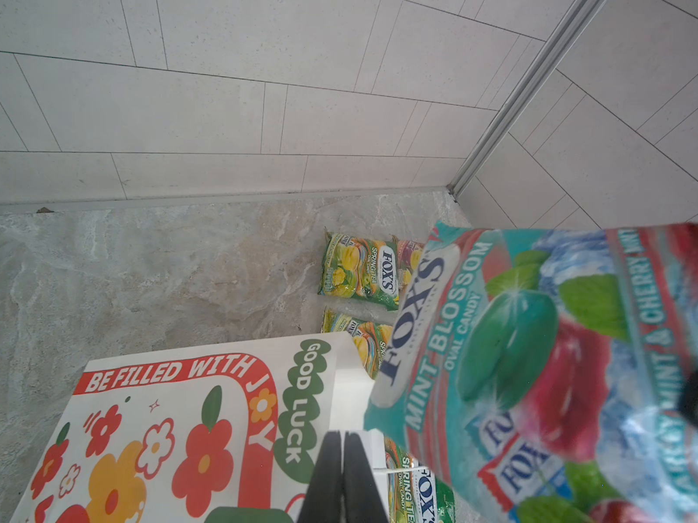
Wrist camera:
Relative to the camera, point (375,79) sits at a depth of 54cm.
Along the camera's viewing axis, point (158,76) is 41cm out.
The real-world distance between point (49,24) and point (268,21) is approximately 25cm.
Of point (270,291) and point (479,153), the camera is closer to point (270,291).
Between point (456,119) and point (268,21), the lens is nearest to point (268,21).
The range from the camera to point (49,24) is 33cm.
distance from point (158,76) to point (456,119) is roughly 58cm
